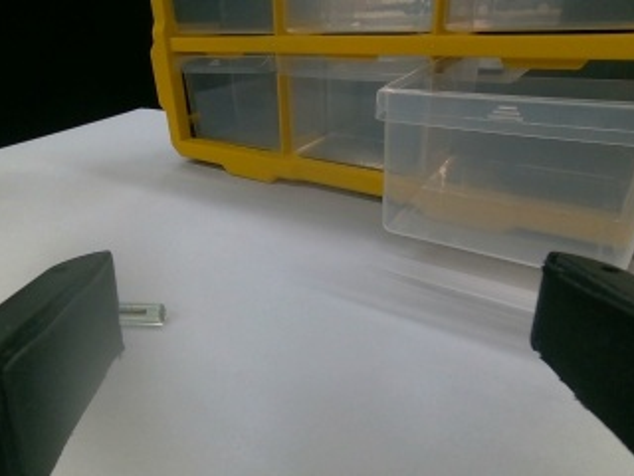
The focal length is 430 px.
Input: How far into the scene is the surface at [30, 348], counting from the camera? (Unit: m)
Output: ~0.06 m
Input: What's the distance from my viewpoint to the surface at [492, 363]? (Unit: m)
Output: ~0.19 m
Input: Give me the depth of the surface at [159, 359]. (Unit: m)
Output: ~0.20 m
